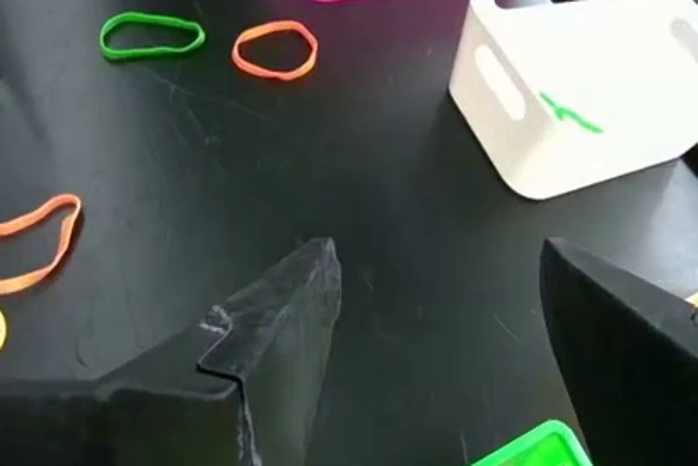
Suppose the lens faces south horizontally: is the small bright green basket at (545, 456) more to the east or west of the image centre? Answer: west
Counting pixel columns from the left edge, does the small bright green basket at (545, 456) come before the middle column? Answer: no
